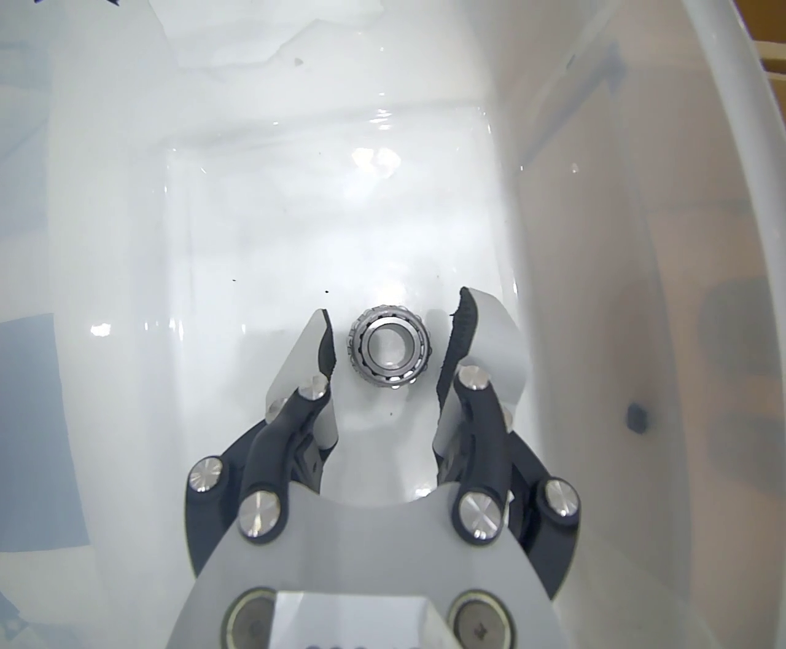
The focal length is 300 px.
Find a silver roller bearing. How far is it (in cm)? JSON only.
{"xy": [389, 345], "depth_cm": 13.1}
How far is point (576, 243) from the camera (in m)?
0.10
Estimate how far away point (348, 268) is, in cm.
14.1
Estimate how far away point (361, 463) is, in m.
0.14
